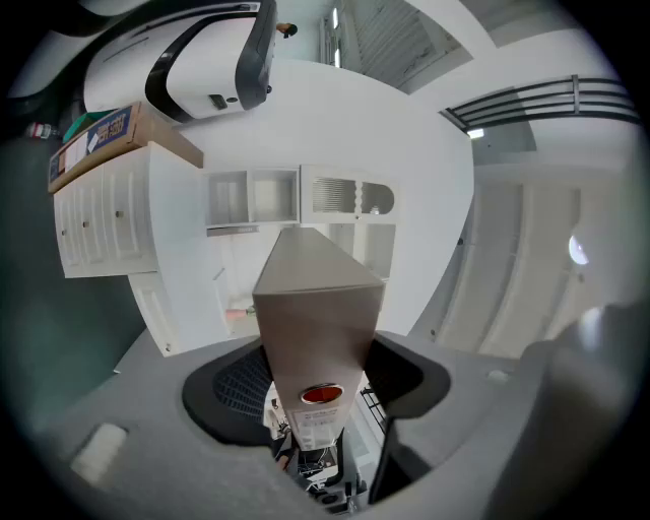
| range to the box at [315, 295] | 0.062 metres. |
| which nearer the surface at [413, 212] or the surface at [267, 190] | The surface at [267, 190]. |
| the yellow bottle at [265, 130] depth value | Not in this picture. |
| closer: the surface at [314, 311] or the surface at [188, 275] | The surface at [314, 311]. |
